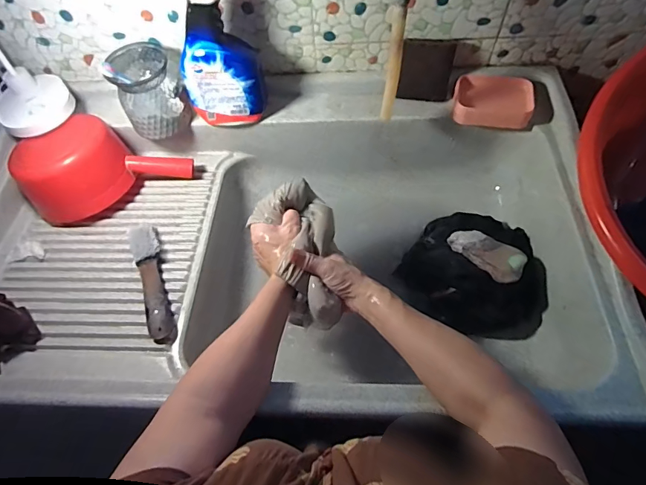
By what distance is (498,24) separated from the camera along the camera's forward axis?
0.660m

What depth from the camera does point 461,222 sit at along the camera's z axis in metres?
0.745

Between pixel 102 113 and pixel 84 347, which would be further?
pixel 102 113

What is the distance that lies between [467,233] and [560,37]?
0.351 meters

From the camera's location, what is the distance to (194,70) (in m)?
0.643

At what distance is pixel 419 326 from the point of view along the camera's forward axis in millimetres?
491

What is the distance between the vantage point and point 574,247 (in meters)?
0.599

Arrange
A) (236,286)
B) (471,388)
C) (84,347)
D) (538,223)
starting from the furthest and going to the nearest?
(236,286) > (538,223) > (84,347) > (471,388)

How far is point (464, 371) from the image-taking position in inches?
17.30

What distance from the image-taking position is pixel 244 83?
661mm

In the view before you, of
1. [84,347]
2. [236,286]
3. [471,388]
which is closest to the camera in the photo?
[471,388]

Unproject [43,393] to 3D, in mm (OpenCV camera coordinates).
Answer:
(-355, 191, 526)

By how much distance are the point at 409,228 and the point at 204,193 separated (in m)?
0.402

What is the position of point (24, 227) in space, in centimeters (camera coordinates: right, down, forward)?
(-52.8, -2.7, 72.5)

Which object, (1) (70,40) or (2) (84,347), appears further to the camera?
(1) (70,40)

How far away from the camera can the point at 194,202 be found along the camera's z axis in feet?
2.398

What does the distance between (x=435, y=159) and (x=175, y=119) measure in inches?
18.74

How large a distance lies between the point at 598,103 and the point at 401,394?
0.511m

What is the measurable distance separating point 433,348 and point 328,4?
0.527m

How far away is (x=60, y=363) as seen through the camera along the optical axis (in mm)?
591

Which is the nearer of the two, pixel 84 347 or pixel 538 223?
pixel 84 347

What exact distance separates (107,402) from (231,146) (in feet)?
1.592

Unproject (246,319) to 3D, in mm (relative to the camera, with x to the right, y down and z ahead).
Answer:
(-95, 94, 513)
